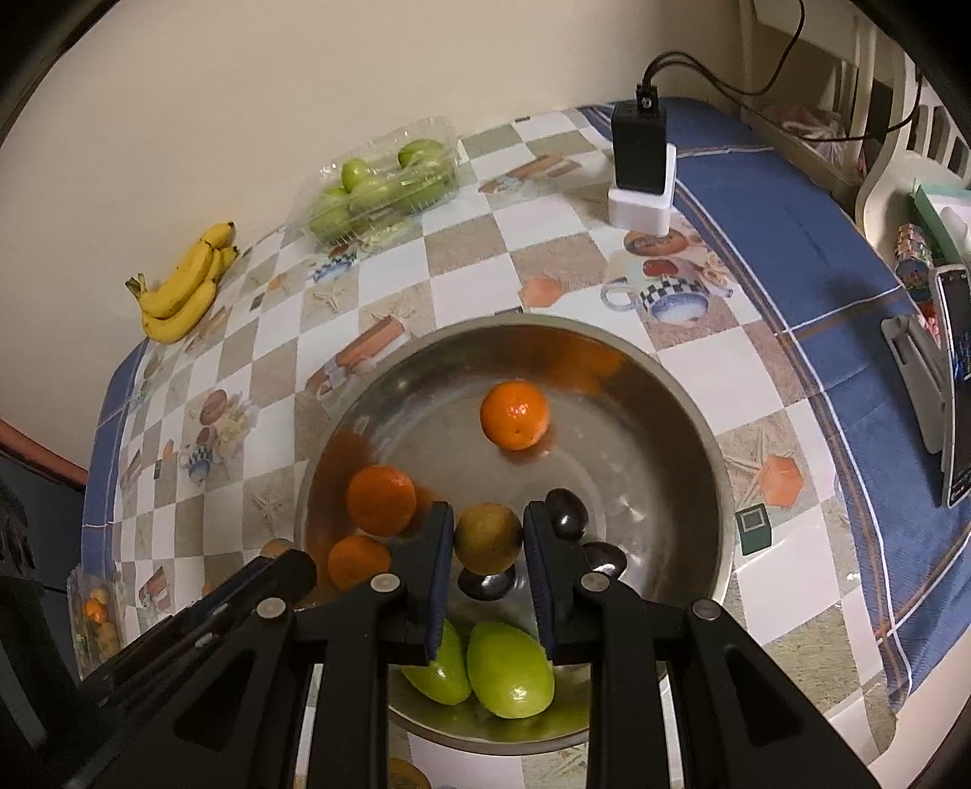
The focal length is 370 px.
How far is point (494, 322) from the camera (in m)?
0.210
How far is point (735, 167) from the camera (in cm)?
25.0
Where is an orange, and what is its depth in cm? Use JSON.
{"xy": [514, 414], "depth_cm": 18.7}
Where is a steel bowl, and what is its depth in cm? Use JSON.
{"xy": [629, 442], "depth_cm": 19.1}
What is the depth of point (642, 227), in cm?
24.2
